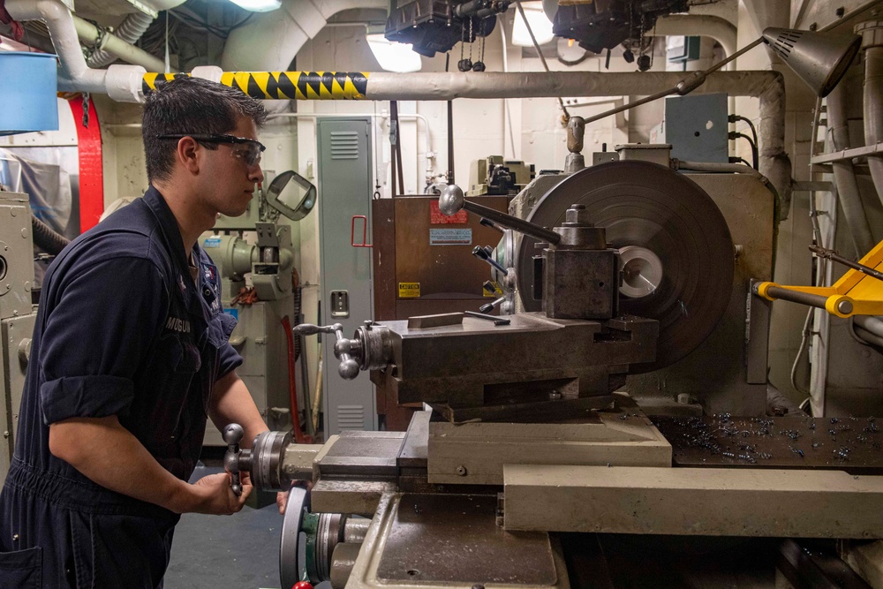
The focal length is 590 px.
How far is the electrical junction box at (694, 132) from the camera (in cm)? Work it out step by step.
Edge pixels: (649, 132), (728, 132)
Real size ≈ 22.1 cm
Size in the image = 728 − 649 = 79 px
Distance = focal length × real size / size in the image = 590 × 22.1 / 79 = 165.1 cm
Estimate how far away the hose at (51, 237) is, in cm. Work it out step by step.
Edge pixels: (31, 217), (68, 243)
Real size ≈ 17.8 cm
Size in the image = √((68 − 31)² + (243 − 217)²) = 45 px
Distance = focal length × real size / size in the image = 590 × 17.8 / 45 = 233.4 cm
